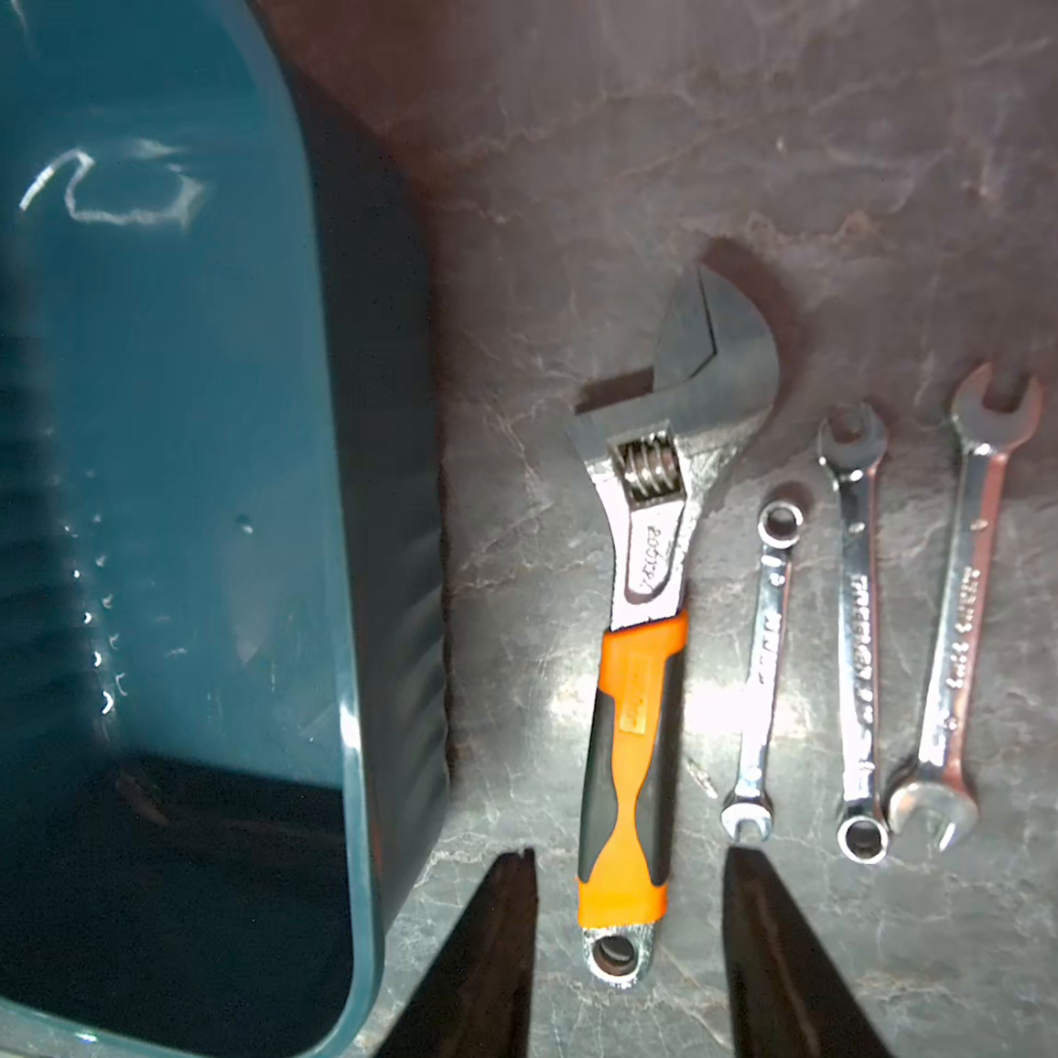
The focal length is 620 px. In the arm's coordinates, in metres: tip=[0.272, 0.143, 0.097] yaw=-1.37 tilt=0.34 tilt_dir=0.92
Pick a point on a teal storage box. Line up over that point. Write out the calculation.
Teal storage box: at (97, 417)
Where the gripper would land: (696, 661)
Error right in the picture ≈ -0.198 m
Error up in the picture ≈ 0.064 m
Picture right, in the arm's axes = (cos(yaw), sin(yaw)) = (cos(-1.37), sin(-1.37)) = (0.199, -0.980)
Picture up, in the arm's axes = (-sin(yaw), cos(yaw)) = (0.980, 0.199)
Move = error right × picture right + error up × picture up = -0.198 × (0.199, -0.980) + 0.064 × (0.980, 0.199) = (0.023, 0.207) m
Target = tip + move = (0.272, 0.143) + (0.023, 0.207) = (0.295, 0.350) m
Length of the move = √(0.023² + 0.207²) = 0.208 m
Lined up to begin with (within 0.02 m)? 0.208 ≥ 0.02, so no
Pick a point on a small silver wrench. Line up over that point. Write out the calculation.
Small silver wrench: at (927, 787)
Where the gripper would land: (696, 661)
Error right in the picture ≈ 0.065 m
Error up in the picture ≈ -0.027 m
Picture right, in the arm's axes = (cos(yaw), sin(yaw)) = (cos(-1.37), sin(-1.37)) = (0.199, -0.980)
Picture up, in the arm's axes = (-sin(yaw), cos(yaw)) = (0.980, 0.199)
Move = error right × picture right + error up × picture up = 0.065 × (0.199, -0.980) + (-0.027) × (0.980, 0.199) = (-0.014, -0.069) m
Target = tip + move = (0.272, 0.143) + (-0.014, -0.069) = (0.258, 0.074) m
Length of the move = √((-0.014)² + (-0.069)²) = 0.070 m
Lined up to begin with (within 0.02 m)? 0.070 ≥ 0.02, so no
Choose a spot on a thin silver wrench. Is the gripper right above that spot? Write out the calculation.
Thin silver wrench: at (847, 451)
Where the gripper would land: (696, 661)
Error right in the picture ≈ 0.037 m
Error up in the picture ≈ 0.058 m
Picture right, in the arm's axes = (cos(yaw), sin(yaw)) = (cos(-1.37), sin(-1.37)) = (0.199, -0.980)
Picture up, in the arm's axes = (-sin(yaw), cos(yaw)) = (0.980, 0.199)
Move = error right × picture right + error up × picture up = 0.037 × (0.199, -0.980) + 0.058 × (0.980, 0.199) = (0.064, -0.025) m
Target = tip + move = (0.272, 0.143) + (0.064, -0.025) = (0.336, 0.118) m
Length of the move = √(0.064² + (-0.025)²) = 0.069 m
Lined up (within 0.02 m)? 0.069 ≥ 0.02, so no
